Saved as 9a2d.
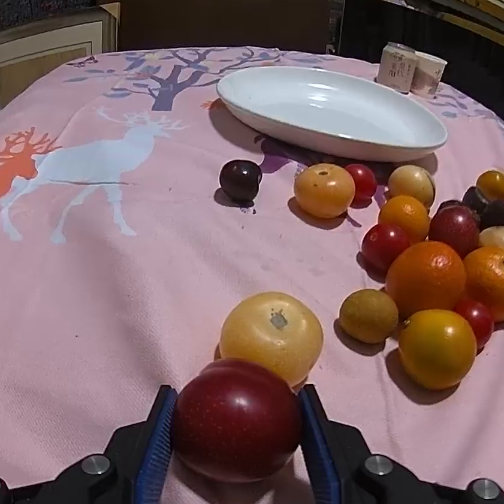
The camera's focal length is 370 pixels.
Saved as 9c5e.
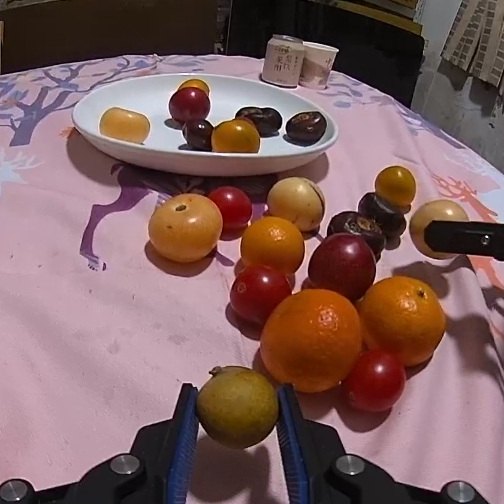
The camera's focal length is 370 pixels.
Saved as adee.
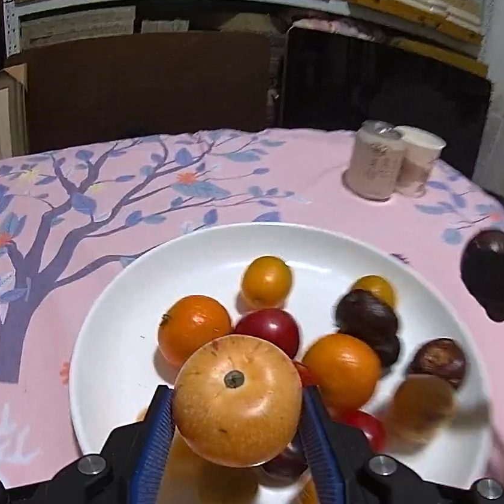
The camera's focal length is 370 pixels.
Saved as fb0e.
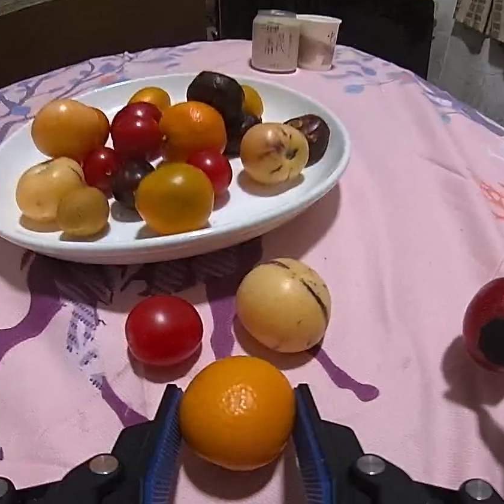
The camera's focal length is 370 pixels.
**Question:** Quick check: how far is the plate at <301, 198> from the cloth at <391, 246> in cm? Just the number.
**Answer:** 7.1

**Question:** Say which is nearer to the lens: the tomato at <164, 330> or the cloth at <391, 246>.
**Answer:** tomato

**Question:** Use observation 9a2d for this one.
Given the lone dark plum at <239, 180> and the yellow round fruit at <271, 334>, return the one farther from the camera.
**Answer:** lone dark plum

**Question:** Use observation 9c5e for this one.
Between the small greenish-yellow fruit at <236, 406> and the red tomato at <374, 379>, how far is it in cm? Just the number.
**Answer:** 7.0

